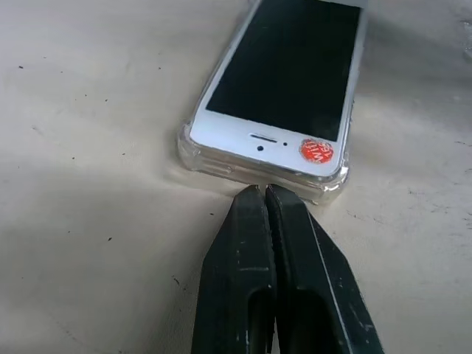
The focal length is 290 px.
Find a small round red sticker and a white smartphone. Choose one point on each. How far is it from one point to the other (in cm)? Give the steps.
Small round red sticker: pixel (315, 151), depth ≈ 10.0 cm
White smartphone: pixel (274, 107), depth ≈ 11.1 cm
Difference in the image plane ≈ 2.2 cm
Depth difference = 11.1 - 10.0 = 1.1 cm
Straight-line distance = √(difference in the image plane² + depth difference²) = √(2.2² + 1.1²) = 2.5 cm
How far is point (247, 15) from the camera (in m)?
0.147
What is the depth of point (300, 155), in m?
0.099
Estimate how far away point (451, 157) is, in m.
0.118
